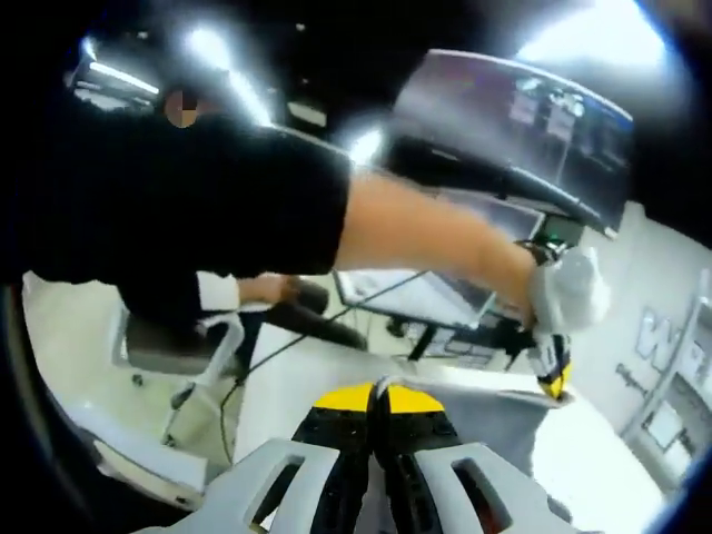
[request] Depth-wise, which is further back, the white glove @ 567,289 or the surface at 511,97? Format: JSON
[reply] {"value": "surface at 511,97"}
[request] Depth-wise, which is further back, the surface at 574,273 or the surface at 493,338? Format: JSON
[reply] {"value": "surface at 493,338"}
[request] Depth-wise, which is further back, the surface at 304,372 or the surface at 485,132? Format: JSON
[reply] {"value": "surface at 485,132"}
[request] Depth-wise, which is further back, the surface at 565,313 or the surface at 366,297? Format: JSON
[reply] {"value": "surface at 366,297"}
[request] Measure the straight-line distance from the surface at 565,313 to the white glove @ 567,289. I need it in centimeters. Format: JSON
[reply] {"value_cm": 2.2}
